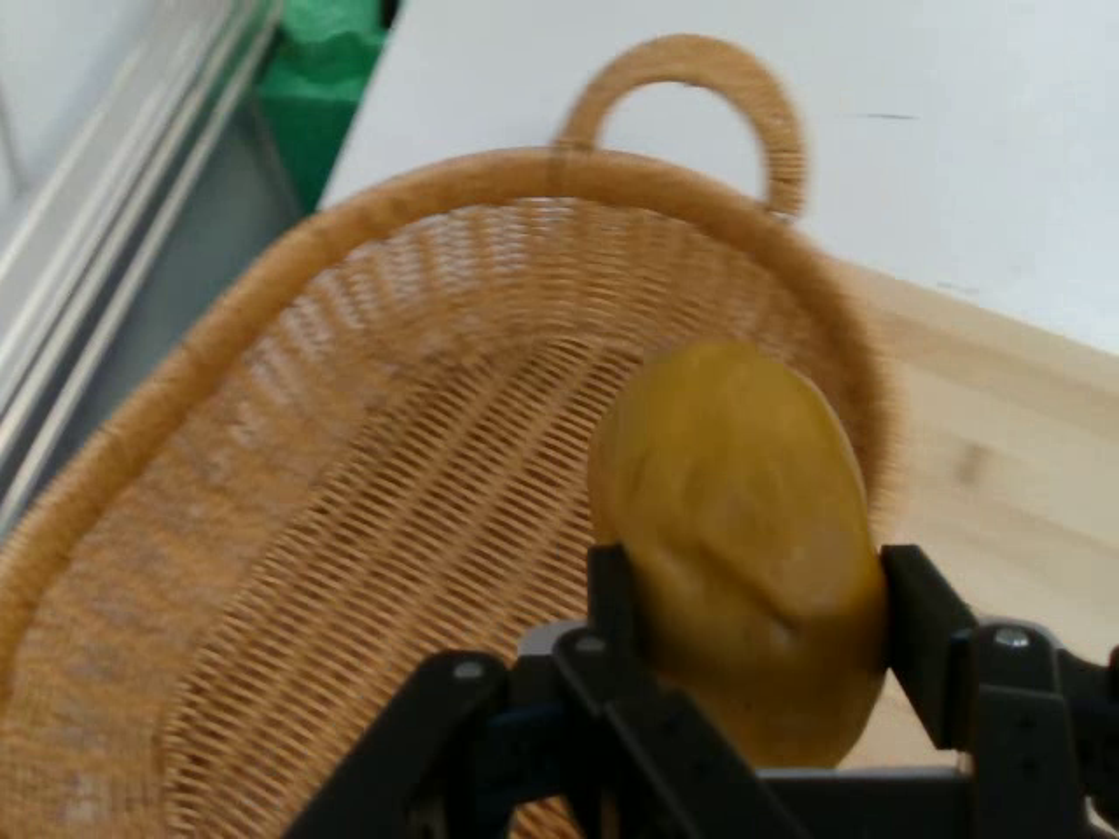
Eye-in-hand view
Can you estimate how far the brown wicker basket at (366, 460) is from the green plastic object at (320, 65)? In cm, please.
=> approx. 41.5 cm
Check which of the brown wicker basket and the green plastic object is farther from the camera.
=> the green plastic object
